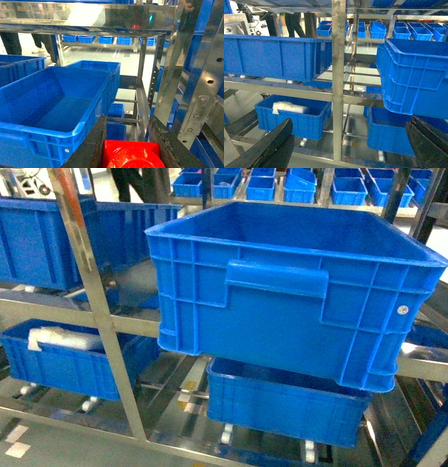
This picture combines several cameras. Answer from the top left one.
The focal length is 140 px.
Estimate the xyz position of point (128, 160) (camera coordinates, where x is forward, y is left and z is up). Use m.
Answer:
(0.068, -0.007, -0.035)

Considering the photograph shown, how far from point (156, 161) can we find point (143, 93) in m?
0.88

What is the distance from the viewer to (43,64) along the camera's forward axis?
1.12 m

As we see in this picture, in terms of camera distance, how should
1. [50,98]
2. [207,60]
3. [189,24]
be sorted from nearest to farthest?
[189,24] → [207,60] → [50,98]

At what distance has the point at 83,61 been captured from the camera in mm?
1078

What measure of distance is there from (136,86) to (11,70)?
836 millimetres

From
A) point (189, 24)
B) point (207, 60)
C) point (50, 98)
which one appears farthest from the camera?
point (50, 98)

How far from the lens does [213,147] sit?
1.117 feet

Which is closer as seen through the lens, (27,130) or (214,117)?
(27,130)

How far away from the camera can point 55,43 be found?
1028 mm

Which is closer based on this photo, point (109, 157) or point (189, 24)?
point (109, 157)

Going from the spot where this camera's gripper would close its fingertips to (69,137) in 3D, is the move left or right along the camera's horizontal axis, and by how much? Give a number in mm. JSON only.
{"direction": "left", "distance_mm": 99}

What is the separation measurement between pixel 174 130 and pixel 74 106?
1.469 feet

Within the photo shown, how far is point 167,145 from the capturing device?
6.8 centimetres

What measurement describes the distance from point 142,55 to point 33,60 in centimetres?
78.3

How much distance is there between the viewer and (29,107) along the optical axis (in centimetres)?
58.4

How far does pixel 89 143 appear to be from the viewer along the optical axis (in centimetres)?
6.9

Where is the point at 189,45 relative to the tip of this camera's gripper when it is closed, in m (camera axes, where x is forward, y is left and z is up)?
(0.164, -0.134, 0.105)

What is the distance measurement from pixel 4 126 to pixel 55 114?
33.1 centimetres

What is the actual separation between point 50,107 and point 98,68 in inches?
20.72

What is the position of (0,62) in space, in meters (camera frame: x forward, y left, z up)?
(0.812, 0.664, 0.151)

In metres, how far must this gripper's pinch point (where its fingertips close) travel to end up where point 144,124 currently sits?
0.55

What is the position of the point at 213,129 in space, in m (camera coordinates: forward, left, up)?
(0.346, -0.246, -0.104)

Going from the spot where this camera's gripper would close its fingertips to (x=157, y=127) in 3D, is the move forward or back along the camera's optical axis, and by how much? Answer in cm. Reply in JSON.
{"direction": "back", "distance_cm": 2.2}

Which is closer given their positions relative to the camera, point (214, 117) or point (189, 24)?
point (189, 24)

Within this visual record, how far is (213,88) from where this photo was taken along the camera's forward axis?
0.33 metres

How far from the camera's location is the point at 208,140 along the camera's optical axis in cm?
35.9
